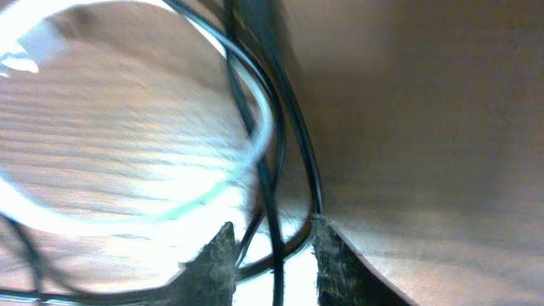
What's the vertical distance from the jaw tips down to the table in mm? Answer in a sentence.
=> The fingertips are 15 millimetres off the table.
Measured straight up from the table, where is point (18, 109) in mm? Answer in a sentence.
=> Point (18, 109) is 0 millimetres above the table.
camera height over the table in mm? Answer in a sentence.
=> The camera is 101 millimetres above the table.
